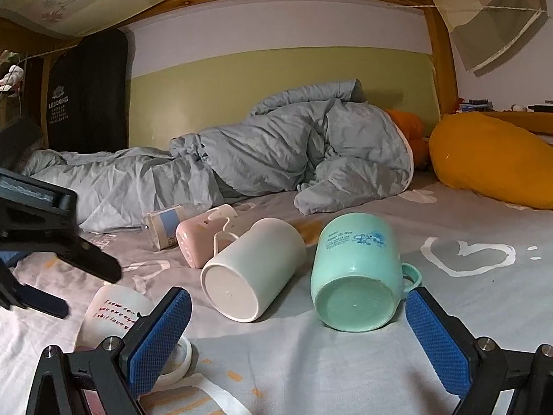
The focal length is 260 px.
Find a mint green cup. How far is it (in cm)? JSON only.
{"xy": [361, 280], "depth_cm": 19.3}
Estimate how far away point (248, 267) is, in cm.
23.6
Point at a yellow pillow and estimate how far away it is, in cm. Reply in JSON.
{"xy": [491, 157], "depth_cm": 49.9}
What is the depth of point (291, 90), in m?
0.84
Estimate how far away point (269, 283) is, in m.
0.25
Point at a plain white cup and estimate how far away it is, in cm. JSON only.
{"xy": [245, 276], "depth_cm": 22.7}
